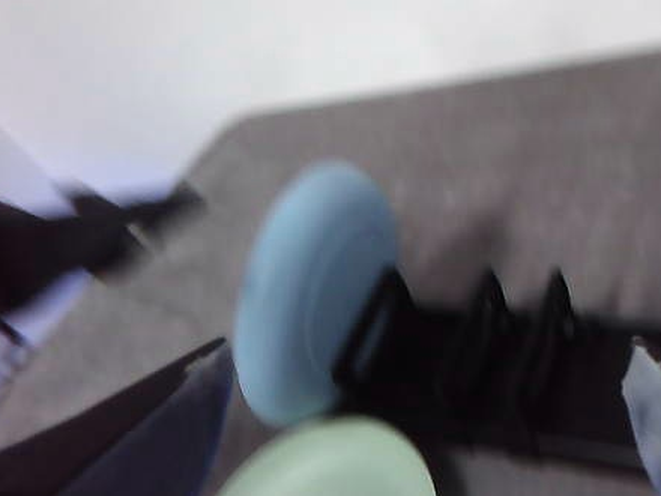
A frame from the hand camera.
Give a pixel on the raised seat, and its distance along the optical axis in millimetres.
I can't tell, because I don't see any raised seat.
